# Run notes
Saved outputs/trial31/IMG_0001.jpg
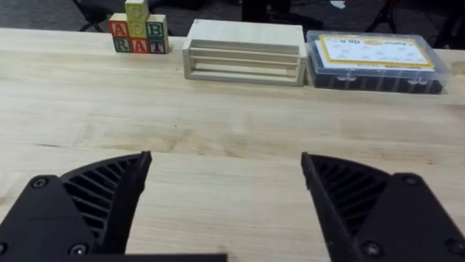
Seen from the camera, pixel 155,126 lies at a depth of forty-five centimetres.
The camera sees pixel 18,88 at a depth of fifty centimetres.
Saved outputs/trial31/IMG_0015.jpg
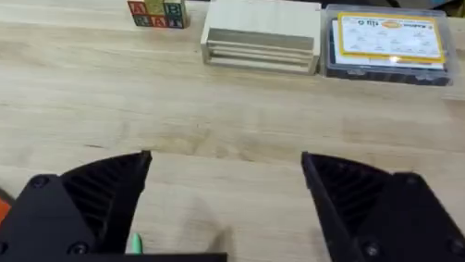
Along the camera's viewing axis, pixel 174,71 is fifty-seven centimetres out.
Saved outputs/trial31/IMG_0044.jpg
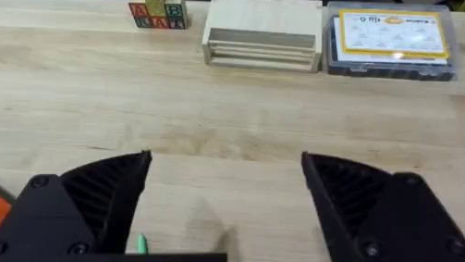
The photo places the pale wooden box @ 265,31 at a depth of fifty-four centimetres.
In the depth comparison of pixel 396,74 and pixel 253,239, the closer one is pixel 253,239.
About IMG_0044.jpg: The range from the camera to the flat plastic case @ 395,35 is fifty-four centimetres.
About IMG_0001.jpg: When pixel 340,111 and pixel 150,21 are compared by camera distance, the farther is pixel 150,21.
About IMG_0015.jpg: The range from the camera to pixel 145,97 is fifty-four centimetres.
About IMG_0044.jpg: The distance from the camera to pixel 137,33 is sixty-one centimetres.
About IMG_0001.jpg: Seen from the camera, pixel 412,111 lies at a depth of forty-nine centimetres.
